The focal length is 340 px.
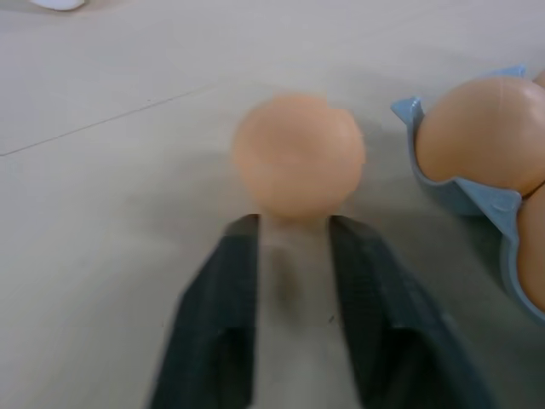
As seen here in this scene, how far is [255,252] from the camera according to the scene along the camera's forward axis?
0.08 metres

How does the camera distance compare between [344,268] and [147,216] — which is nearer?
[344,268]

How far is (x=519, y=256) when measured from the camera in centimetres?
8.9

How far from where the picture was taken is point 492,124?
97mm

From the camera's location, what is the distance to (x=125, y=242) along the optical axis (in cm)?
11.2

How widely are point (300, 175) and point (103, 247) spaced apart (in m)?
0.07

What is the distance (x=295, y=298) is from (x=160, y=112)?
0.373ft

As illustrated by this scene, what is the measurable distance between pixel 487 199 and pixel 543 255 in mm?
20

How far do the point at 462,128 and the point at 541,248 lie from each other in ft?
0.13

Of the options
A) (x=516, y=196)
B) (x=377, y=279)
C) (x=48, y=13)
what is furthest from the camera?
(x=48, y=13)

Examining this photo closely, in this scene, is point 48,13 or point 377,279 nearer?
point 377,279

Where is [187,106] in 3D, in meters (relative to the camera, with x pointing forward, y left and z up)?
(0.166, 0.042, 0.049)

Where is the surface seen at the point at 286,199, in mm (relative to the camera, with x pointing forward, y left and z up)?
(98, -4, 2)

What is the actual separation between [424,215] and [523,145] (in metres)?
0.04

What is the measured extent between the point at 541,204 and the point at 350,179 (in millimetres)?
49

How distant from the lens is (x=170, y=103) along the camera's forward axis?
16.7cm

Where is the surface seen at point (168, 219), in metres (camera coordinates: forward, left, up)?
(0.119, 0.037, -0.005)

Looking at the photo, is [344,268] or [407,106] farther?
[407,106]

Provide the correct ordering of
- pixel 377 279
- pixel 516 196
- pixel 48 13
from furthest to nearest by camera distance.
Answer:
pixel 48 13
pixel 516 196
pixel 377 279

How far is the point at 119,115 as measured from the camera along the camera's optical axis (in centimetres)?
16.2

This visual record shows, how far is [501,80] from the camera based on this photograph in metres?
0.10

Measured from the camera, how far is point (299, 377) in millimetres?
79

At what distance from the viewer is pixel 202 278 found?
0.231 ft
